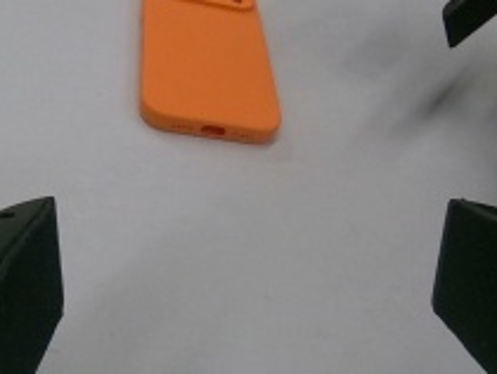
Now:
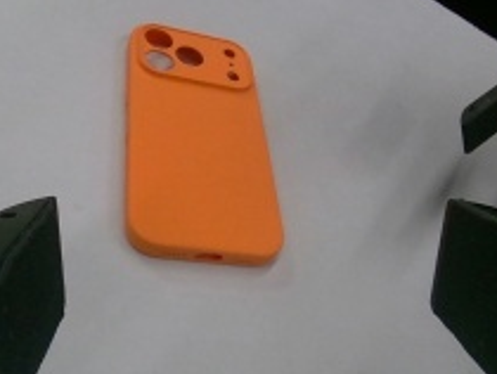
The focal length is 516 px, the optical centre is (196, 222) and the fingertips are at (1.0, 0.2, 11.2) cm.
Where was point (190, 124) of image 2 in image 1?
[197, 32]
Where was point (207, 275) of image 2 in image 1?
[211, 146]
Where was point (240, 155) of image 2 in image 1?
[242, 56]
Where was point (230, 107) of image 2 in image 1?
[234, 22]
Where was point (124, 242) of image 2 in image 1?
[138, 118]
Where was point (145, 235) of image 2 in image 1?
[157, 108]
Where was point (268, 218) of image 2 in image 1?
[267, 100]
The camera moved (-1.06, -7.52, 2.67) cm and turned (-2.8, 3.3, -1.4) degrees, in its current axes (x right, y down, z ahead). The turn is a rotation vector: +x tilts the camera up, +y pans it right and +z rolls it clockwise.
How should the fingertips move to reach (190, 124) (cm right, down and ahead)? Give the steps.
Same point in image 1: (197, 32)
Lens distortion: small
Without the rotation = (197, 32) rotated by (2.8, -3.3, 1.4) degrees = (172, 2)
Disparity in y = 2 - 124 = -122 px
Pixels from centre = 2 - 222 = -220 px
Depth = (focal length * move down - pixels from centre * move ahead) / disparity = (516 * (-7.52) - (-220) * 2.67) / (-122) = (-3880.32 - (-587.4)) / (-122) = -3292.92 / (-122) = 27.0 cm
Right of the camera = (x - centre x) * depth / focal length = (190 - 196) * 27.0 / 516 = -0.3 cm
Down from the camera = (y - centre y) * depth / focal length = (124 - 222) * 27.0 / 516 = -5.1 cm
From the fingertips = (right, down, depth) - fingertips = (-0.3, -5.1, 27.0) - (1.0, 0.2, 11.2) = (-1.3, -5.3, 15.8) cm
Between the fingers? no
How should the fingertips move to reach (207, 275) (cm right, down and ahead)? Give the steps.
Same point in image 1: (211, 146)
Lens distortion: small
Without the rotation = (211, 146) rotated by (2.8, -3.3, 1.4) degrees = (183, 120)
Disparity in y = 120 - 275 = -155 px
Pixels from centre = 120 - 222 = -102 px
Depth = (focal length * move down - pixels from centre * move ahead) / disparity = (516 * (-7.52) - (-102) * 2.67) / (-155) = (-3880.32 - (-272.34)) / (-155) = -3607.98 / (-155) = 23.3 cm
Right of the camera = (x - centre x) * depth / focal length = (207 - 196) * 23.3 / 516 = 0.5 cm
Down from the camera = (y - centre y) * depth / focal length = (275 - 222) * 23.3 / 516 = 2.4 cm
From the fingertips = (right, down, depth) - fingertips = (0.5, 2.4, 23.3) - (1.0, 0.2, 11.2) = (-0.5, 2.2, 12.1) cm
Between the fingers? no
